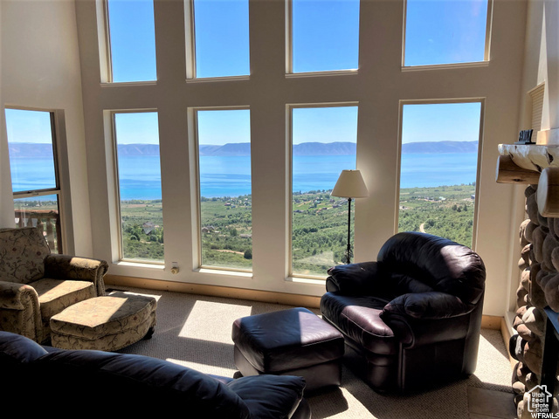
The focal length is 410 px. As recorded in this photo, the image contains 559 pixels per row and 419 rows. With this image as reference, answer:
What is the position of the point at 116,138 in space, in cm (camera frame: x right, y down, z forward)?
(-211, -92, 530)

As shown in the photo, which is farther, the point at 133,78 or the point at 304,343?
the point at 133,78

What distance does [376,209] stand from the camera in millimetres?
4273

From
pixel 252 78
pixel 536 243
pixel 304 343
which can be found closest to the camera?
pixel 536 243

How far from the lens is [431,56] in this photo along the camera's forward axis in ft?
13.2

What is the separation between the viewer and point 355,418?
277 centimetres

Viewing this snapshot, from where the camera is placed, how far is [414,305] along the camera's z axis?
2.87 m

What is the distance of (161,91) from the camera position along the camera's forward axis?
4.87m

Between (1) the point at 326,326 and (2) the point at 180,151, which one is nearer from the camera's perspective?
(1) the point at 326,326

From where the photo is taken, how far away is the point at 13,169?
443 centimetres

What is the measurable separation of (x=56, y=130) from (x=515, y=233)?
5.13 m

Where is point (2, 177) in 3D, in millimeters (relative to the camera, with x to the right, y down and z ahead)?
(-2850, -328, 4203)

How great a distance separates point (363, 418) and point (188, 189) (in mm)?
3206

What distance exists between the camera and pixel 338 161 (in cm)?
452

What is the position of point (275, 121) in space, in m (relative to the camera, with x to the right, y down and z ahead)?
(-0.04, -0.97, 4.52)

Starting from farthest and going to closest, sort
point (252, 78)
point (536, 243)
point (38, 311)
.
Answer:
point (252, 78) → point (38, 311) → point (536, 243)

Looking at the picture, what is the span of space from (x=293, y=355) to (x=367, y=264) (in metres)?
1.31

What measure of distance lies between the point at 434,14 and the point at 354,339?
3.15m

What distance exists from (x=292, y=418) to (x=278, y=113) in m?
3.30

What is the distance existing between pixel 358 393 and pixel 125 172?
3923 millimetres

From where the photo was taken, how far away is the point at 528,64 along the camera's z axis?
347 centimetres

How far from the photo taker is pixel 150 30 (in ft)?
16.1

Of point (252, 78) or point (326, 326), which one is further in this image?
point (252, 78)
